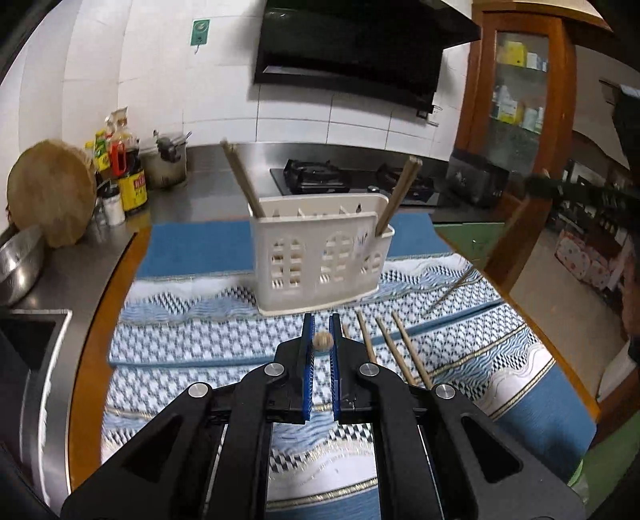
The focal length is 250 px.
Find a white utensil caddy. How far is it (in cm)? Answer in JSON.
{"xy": [319, 253], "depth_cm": 29.6}
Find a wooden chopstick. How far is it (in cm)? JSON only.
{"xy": [423, 373], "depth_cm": 26.9}
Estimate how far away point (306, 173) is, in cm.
84.5
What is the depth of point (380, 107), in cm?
103.6
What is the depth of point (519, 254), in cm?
103.5
